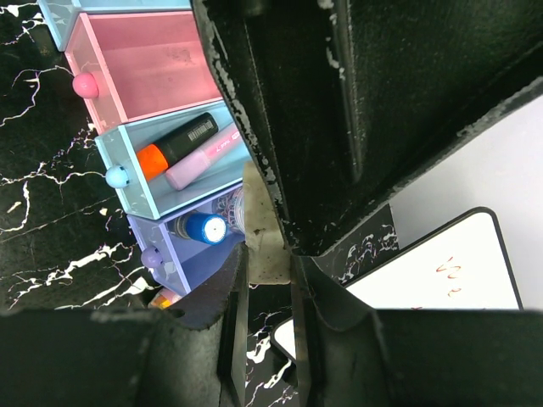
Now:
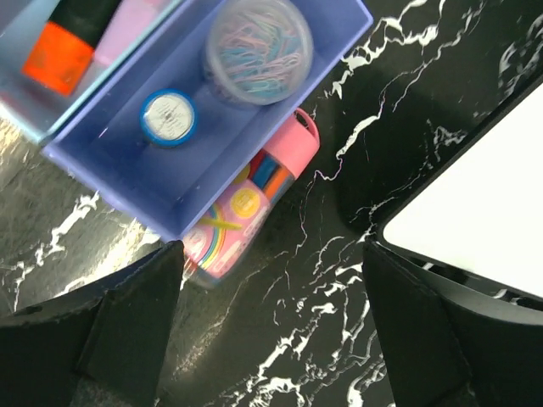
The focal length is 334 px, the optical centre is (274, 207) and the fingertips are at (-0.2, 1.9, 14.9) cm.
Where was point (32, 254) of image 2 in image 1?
[46, 275]
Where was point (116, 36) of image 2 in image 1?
[187, 169]
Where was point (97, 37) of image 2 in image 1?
[174, 163]
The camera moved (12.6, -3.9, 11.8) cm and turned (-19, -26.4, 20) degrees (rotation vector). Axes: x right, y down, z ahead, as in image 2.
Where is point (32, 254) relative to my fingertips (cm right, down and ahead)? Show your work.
Same point in image 1: (46, 275)
Lens distortion: small
With the camera's turn undone = (46, 275) rotated by (19, 26.4, -20) degrees = (241, 198)
Shift in x = 241 − 32 = 209 px
Pixels from centre = 241 − 274 = -33 px
Depth = (focal length × move right − pixels from centre × move ahead) ÷ shift = (334 × 12.6 − (-33) × 11.8) ÷ 209 = (4208.4 − (-389.4)) ÷ 209 = 4597.8 ÷ 209 = 22.0 cm
Right of the camera ≈ -16.2 cm
Down from the camera ≈ 3.2 cm
Offset = (right, down, depth) − fingertips = (-16.2, 3.2, 22.0) − (-0.2, 1.9, 14.9) = (-16.0, 1.3, 7.1) cm
If I closed now, would that point be between the fingertips? no
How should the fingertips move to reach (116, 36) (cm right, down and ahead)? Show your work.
Same point in image 1: (187, 169)
Lens distortion: small
With the camera's turn undone = (187, 169) rotated by (19, 26.4, -20) degrees = (312, 58)
Shift in x = 312 − 116 = 196 px
Pixels from centre = 312 − 274 = 38 px
Depth = (focal length × move right − pixels from centre × move ahead) ÷ shift = (334 × 12.6 − 38 × 11.8) ÷ 196 = (4208.4 − 448.4) ÷ 196 = 3760 ÷ 196 = 19.2 cm
Right of the camera ≈ -9.2 cm
Down from the camera ≈ -10.0 cm
Offset = (right, down, depth) − fingertips = (-9.2, -10.0, 19.2) − (-0.2, 1.9, 14.9) = (-9.0, -11.9, 4.3) cm
If I closed now, would that point be between the fingertips? no
